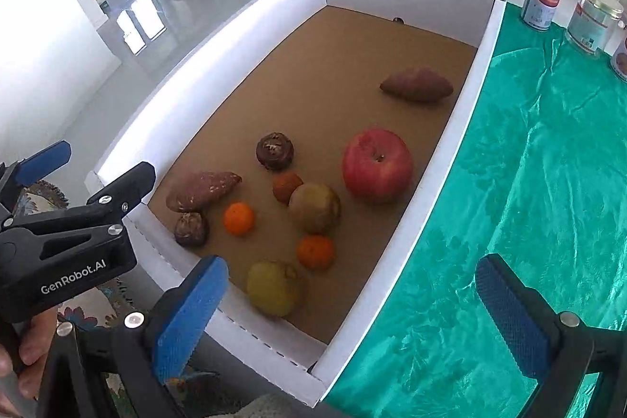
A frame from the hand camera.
Who's closer to the camera, the white-walled box near (291, 359) or the sweet potato near (423, 85)?
[A] the white-walled box
[B] the sweet potato
[A] the white-walled box
Judging from the image, how far is the sweet potato near (423, 85) from the white-walled box near (291, 359)?
[A] 95 mm
[B] 550 mm
[C] 307 mm
[D] 171 mm
[C] 307 mm
the sweet potato near (423, 85), width
[A] 42 mm
[B] 20 mm
[C] 89 mm
[D] 189 mm
[A] 42 mm
Is the red apple near (378, 167)'s width under 30 mm?
[A] No
[B] Yes
[A] No
Judging from the image, how far is the green cloth near (571, 178) from the red apple near (378, 167)?
[A] 491 mm
[B] 951 mm
[C] 254 mm
[D] 1843 mm
[C] 254 mm
